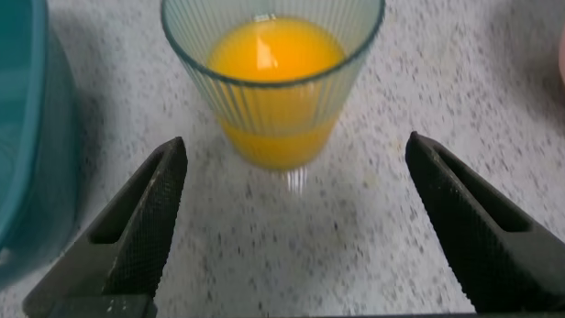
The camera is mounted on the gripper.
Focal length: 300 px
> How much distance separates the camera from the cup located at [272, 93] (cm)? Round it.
10 cm
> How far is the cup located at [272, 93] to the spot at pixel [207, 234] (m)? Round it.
0.12 m
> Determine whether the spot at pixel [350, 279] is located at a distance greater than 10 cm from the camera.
yes
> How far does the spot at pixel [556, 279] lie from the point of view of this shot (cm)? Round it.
7 cm
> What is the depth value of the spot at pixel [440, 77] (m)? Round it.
0.22 m
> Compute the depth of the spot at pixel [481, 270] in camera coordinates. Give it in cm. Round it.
8 cm
